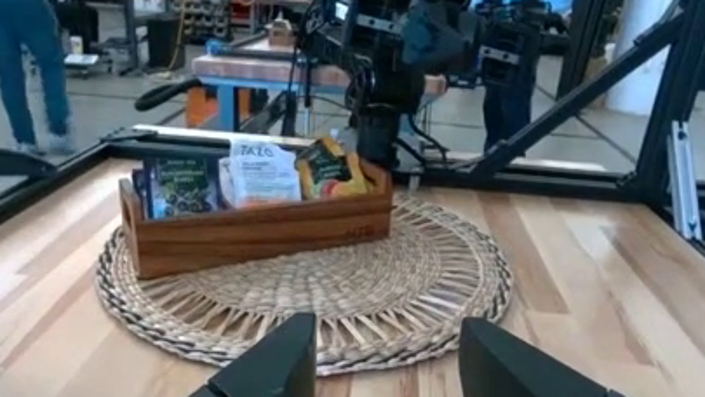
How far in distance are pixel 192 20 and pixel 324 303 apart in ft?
14.868

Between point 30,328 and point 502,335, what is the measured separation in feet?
1.323

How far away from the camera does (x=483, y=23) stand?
0.558 meters

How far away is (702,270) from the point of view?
0.561 m

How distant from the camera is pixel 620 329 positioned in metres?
0.444

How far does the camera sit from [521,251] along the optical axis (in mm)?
572

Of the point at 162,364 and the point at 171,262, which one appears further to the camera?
the point at 171,262

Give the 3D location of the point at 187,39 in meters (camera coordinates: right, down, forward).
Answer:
(-1.324, -1.264, 4.610)

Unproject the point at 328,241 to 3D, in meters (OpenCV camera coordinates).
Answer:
(-0.024, 0.042, 0.541)

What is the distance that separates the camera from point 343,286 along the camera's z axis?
471mm

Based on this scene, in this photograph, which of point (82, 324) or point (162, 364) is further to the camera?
point (82, 324)

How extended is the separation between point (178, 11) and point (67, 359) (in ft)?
15.093

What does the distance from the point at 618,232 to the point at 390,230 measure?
0.273m

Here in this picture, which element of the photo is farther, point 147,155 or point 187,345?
point 147,155

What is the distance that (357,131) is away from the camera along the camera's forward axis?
712 mm

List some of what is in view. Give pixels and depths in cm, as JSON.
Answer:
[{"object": "box wall", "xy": [253, 227], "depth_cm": 50.3}]

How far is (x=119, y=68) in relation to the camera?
488.0 centimetres

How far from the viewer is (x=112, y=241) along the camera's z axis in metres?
0.523
